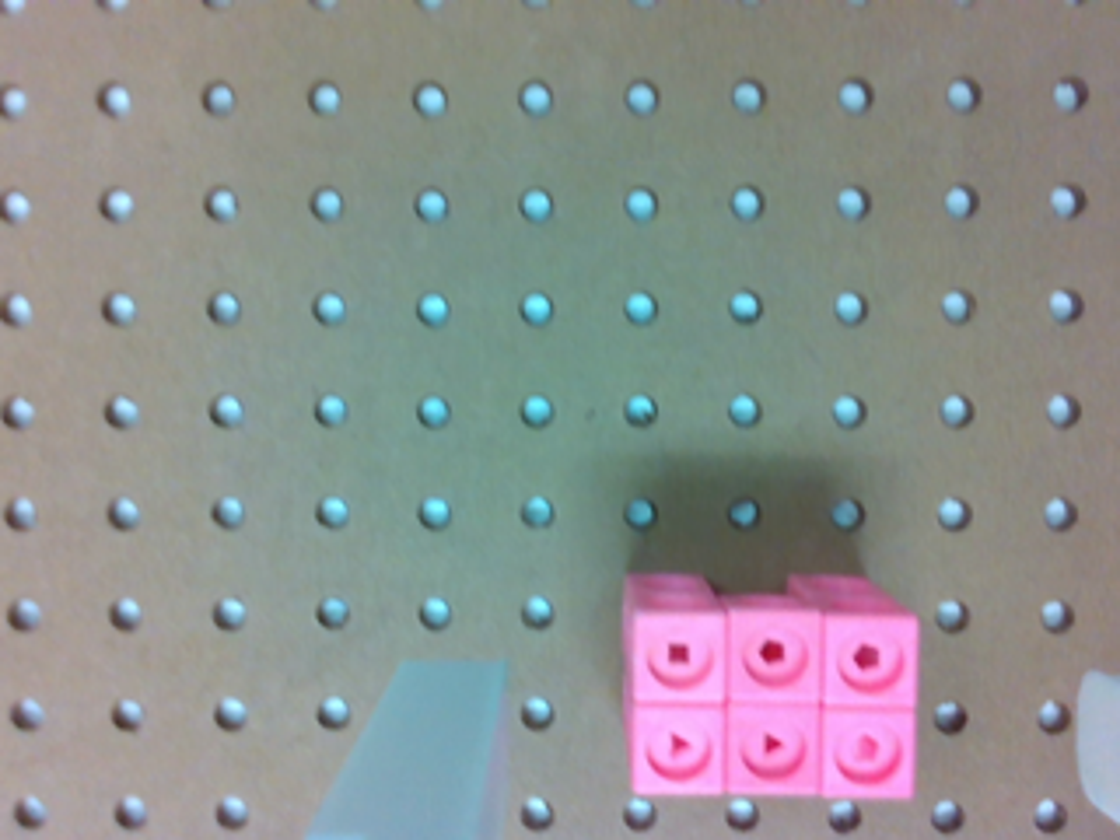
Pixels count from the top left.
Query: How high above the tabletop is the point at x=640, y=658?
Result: 39mm
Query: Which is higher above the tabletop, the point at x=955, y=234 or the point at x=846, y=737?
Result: The point at x=846, y=737
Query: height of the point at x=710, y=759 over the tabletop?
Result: 38mm
